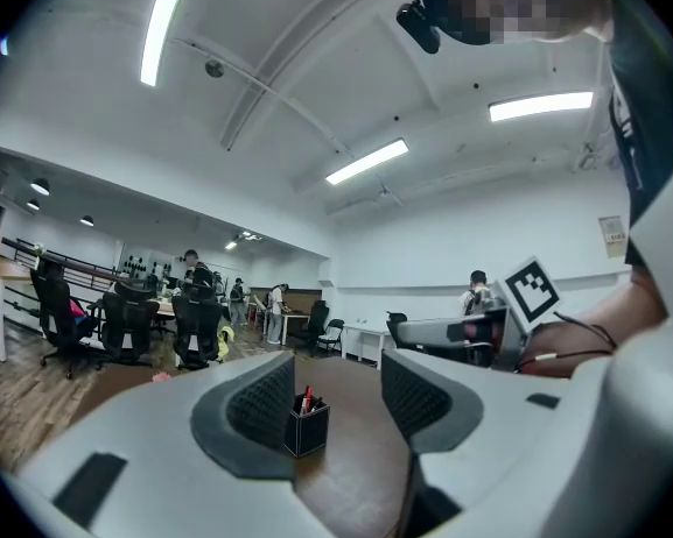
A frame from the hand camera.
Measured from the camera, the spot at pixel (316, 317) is 379 cm away.
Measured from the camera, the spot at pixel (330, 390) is 66 cm away.
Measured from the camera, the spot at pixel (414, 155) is 225 cm away.
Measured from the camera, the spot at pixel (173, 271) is 382 cm away.
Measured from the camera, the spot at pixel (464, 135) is 170 cm away.
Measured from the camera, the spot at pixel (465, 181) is 231 cm away.
